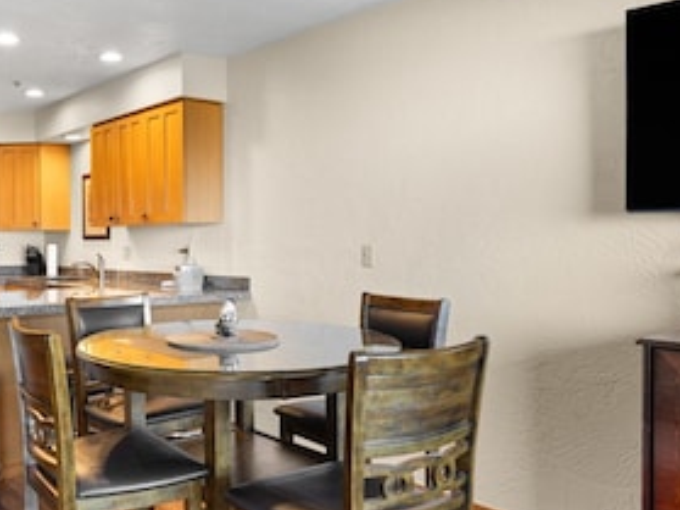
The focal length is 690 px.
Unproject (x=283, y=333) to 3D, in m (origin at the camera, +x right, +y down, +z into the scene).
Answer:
(-0.22, 0.28, 2.48)

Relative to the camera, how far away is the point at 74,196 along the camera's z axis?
242 inches

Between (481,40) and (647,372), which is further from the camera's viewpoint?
(481,40)

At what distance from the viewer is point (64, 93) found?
5.28m

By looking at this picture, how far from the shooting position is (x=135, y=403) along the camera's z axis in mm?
2299

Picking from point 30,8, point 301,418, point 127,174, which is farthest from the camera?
point 127,174

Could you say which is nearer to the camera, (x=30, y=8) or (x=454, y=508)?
(x=454, y=508)

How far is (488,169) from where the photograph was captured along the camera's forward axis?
129 inches

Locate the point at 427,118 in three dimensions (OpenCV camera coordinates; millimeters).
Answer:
(377, -652, 3482)

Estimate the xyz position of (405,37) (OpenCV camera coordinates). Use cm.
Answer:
(28, -107, 356)

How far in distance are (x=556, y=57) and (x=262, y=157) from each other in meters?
1.83

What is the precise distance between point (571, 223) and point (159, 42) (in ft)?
8.14

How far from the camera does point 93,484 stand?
170 centimetres

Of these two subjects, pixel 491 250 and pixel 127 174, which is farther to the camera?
pixel 127 174

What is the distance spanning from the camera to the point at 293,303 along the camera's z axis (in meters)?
4.13

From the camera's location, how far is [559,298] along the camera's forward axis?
122 inches

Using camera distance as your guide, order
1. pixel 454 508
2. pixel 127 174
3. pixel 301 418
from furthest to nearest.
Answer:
1. pixel 127 174
2. pixel 301 418
3. pixel 454 508

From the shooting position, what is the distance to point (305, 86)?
403cm

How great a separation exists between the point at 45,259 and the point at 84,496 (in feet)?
17.3

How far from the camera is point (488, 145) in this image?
3.28 metres

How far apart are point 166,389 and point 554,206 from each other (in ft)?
6.37

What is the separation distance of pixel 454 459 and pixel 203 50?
3.29 meters

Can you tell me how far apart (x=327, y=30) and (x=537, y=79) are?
1271 mm
